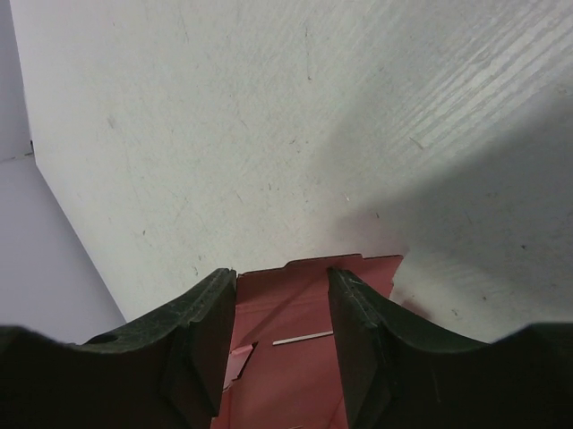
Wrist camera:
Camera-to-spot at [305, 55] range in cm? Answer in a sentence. It's 15.5 cm away.
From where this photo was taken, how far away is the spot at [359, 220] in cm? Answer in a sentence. Its depth is about 16.9 cm.
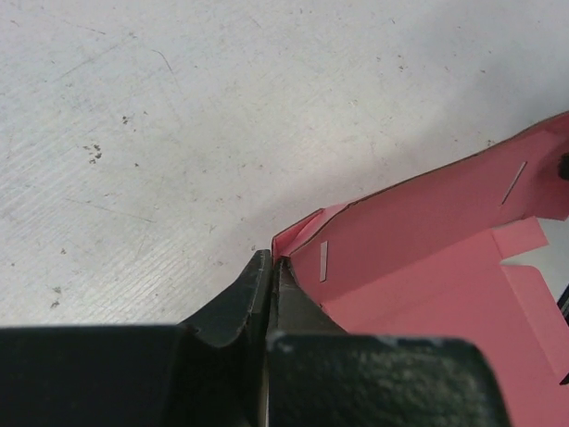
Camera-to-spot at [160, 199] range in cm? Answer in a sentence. It's 20.2 cm away.
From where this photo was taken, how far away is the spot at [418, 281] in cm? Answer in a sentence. Its depth is about 22.1 cm.
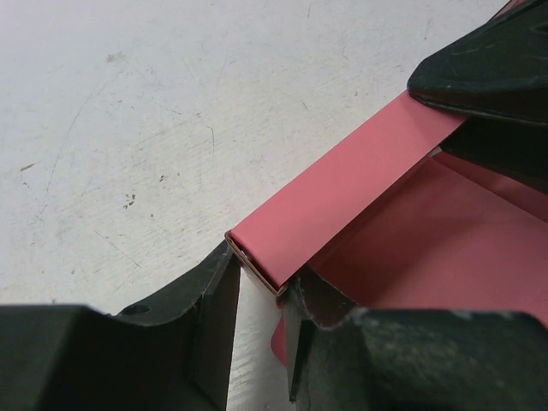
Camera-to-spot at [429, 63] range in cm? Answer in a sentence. It's 11.3 cm away.
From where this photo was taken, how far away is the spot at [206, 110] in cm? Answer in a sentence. Its depth is about 25.3 cm.
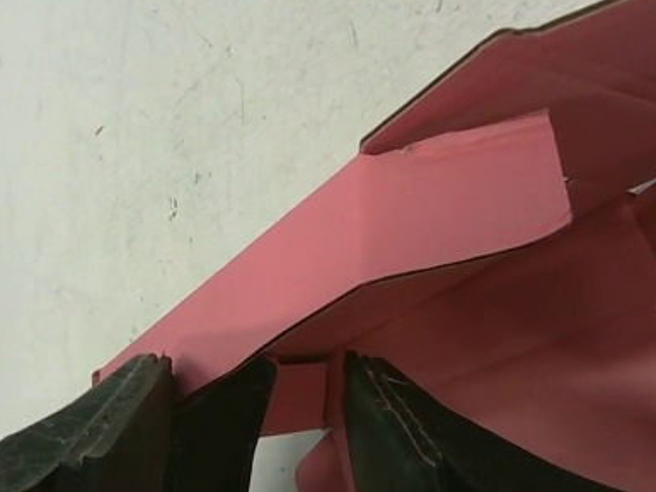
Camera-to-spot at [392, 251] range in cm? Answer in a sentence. It's 9.8 cm away.
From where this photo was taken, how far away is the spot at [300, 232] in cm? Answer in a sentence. Its depth is about 11.4 cm.
